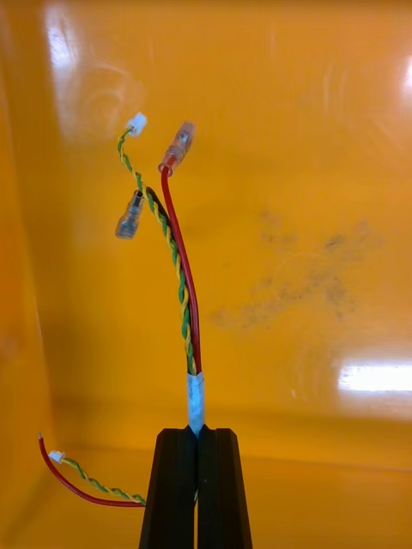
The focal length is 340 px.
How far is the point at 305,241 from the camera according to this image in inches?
6.81

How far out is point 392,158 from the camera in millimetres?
157

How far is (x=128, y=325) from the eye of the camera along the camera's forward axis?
0.641 ft

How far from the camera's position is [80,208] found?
17.2 centimetres

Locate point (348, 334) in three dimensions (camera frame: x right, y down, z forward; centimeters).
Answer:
(8.5, 3.4, 19.2)

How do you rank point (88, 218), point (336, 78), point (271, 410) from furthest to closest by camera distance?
1. point (271, 410)
2. point (88, 218)
3. point (336, 78)

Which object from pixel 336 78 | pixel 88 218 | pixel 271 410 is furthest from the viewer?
pixel 271 410

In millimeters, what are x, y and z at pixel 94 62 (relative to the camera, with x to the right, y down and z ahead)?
(-46, -93, 147)

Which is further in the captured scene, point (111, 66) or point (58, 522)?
point (58, 522)

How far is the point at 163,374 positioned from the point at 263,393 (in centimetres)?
6.3

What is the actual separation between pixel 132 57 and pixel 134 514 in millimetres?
242

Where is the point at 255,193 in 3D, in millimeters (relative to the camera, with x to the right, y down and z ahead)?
(28, -39, 165)

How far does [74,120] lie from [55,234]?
0.058 meters

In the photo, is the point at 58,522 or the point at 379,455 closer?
the point at 58,522

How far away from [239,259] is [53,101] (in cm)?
11.6

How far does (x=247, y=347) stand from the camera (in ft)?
0.649

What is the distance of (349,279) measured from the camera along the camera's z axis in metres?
0.180

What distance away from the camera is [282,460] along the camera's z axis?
0.228 m

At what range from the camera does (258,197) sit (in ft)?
0.545

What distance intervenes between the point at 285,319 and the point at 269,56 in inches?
5.08

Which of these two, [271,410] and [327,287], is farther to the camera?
[271,410]

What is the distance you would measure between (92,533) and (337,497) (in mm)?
149

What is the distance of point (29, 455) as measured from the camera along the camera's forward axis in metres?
0.203
